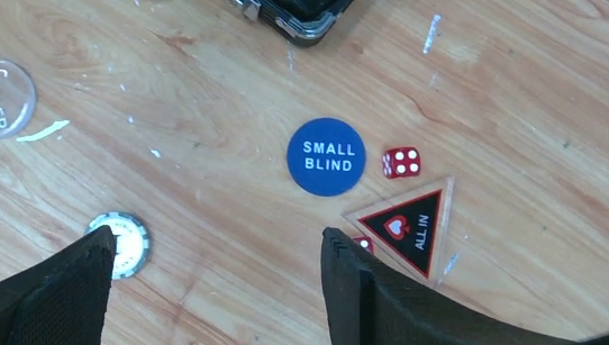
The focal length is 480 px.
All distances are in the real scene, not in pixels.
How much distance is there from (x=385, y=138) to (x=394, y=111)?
0.018 meters

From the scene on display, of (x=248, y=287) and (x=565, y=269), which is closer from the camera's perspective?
(x=248, y=287)

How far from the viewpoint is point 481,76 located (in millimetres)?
318

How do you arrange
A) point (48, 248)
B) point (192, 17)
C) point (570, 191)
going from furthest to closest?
point (570, 191), point (192, 17), point (48, 248)

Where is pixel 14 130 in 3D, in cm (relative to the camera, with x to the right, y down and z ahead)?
(-17.9, -2.6, 27.6)

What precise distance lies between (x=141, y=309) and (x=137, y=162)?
8.9 centimetres

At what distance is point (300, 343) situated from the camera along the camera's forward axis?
0.953ft

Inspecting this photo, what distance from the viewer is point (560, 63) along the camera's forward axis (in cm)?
32.5

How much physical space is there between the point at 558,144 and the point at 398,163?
108 millimetres

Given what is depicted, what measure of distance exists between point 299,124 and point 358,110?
3.8cm

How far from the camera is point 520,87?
321 mm

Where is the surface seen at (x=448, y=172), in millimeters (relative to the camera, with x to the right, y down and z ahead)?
(87, 0, 311)

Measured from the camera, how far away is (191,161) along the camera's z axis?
0.290 meters

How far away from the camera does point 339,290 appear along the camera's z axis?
0.403 feet

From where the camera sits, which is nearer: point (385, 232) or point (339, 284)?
point (339, 284)

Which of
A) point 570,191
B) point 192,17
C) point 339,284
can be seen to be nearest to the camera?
point 339,284

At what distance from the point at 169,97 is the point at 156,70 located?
19 mm

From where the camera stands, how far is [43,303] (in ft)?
0.283

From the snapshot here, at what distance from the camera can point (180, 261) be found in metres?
0.285

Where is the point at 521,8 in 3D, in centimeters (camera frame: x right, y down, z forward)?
(13.5, -10.3, 32.5)

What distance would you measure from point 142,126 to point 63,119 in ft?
0.162

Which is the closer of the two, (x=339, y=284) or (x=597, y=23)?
(x=339, y=284)

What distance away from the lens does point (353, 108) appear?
0.306m
